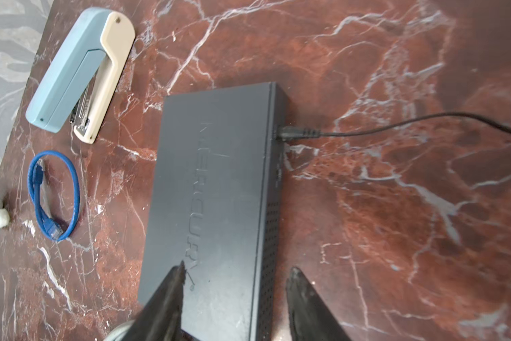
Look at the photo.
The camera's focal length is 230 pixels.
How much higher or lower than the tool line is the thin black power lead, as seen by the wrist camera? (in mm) up: 29 millimeters
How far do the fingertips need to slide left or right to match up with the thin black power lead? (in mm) right: 39 millimeters
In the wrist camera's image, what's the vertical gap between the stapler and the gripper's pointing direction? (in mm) up: 33 millimeters
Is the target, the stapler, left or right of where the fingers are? left
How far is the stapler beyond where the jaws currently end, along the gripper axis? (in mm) roughly 200 millimeters
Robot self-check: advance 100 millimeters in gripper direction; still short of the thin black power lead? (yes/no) no
